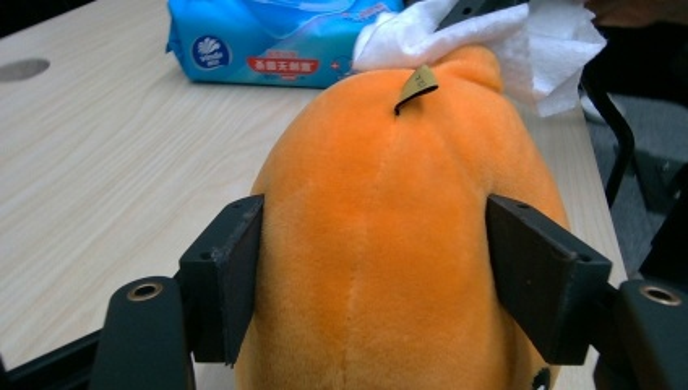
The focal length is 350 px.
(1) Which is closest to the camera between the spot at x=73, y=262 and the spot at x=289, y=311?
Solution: The spot at x=289, y=311.
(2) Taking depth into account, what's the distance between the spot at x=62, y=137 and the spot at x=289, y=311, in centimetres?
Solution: 28.9 centimeters.
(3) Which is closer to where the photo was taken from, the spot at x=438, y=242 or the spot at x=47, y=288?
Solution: The spot at x=438, y=242.
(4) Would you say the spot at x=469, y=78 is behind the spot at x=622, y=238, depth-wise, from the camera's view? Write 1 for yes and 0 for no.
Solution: 0
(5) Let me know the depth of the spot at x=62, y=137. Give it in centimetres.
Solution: 26.9 centimeters.
